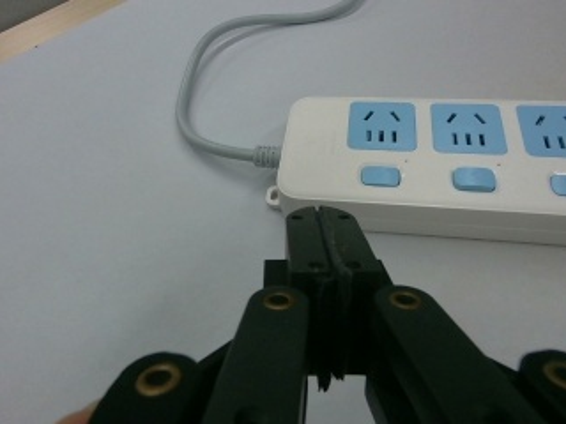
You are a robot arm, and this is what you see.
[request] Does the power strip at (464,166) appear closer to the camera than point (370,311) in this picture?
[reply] no
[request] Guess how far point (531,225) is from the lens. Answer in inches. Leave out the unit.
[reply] 6.9
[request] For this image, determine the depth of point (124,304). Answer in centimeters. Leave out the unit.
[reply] 19.5
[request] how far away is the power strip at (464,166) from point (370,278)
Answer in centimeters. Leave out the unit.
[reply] 12.6
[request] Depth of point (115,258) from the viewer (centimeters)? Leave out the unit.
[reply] 21.1
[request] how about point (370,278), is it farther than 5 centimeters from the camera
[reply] yes
